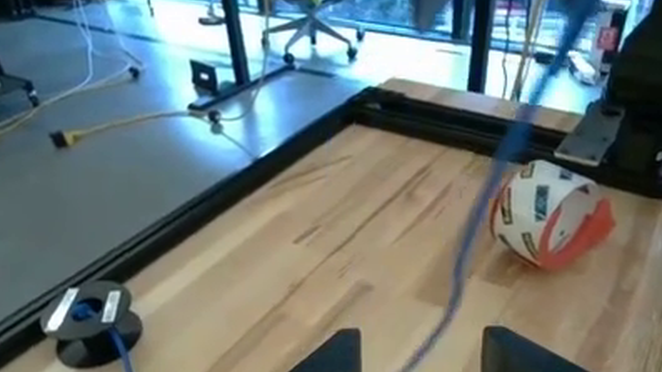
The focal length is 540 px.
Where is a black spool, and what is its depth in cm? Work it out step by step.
Position in the image: (90, 311)
Edges: (74, 286), (111, 361)
Apparent size = sqrt((111 - 74)^2 + (361 - 286)^2) = 84 px
True size ≈ 7.1 cm
Depth = focal length * true size / apparent size = 540 * 7.1 / 84 = 45.6 cm
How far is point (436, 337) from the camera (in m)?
0.44
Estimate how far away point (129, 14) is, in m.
4.13
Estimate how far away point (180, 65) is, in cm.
342.2
